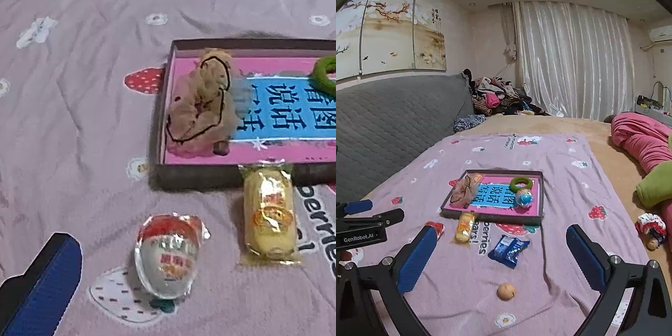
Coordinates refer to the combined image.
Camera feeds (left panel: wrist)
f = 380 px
the red-and-white wrapped snack seen at (167, 253) est. width ... 0.05 meters
